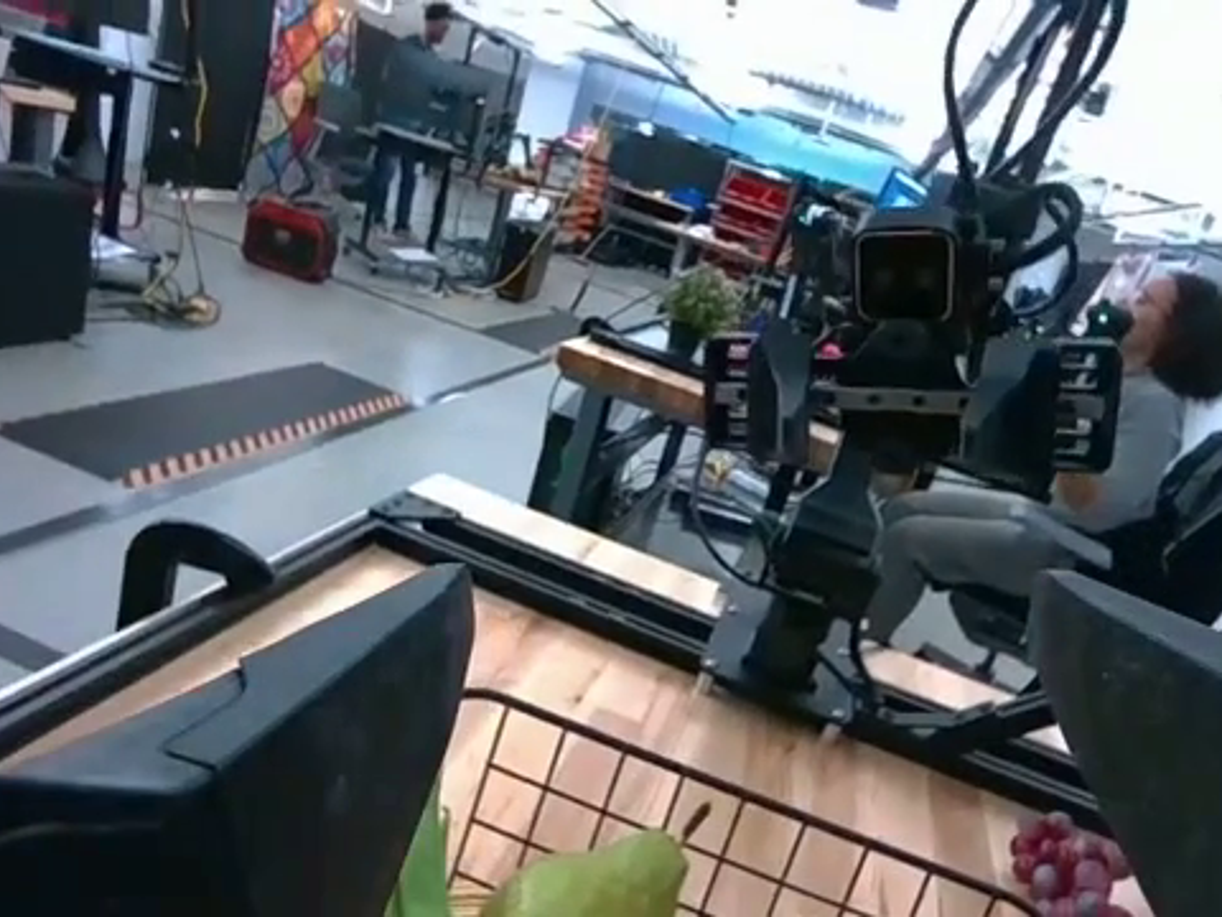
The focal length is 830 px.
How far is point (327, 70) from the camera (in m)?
4.929
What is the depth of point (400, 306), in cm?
483.7
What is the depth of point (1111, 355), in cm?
37.9
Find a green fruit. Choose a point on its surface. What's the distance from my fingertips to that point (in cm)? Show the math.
Where the fingertips would meet: at (771, 609), depth ≈ 11.0 cm
Green fruit: at (642, 874), depth ≈ 34.3 cm
Ahead = object depth - fingertip depth = 34.3 - 11.0 = 23.3 cm
Right of the fingertips ≈ -3.2 cm
Down from the fingertips ≈ 15.2 cm
Distance = √(ahead² + right² + down²) = √(23.3² + (-3.2)² + 15.2²) = 28.0 cm
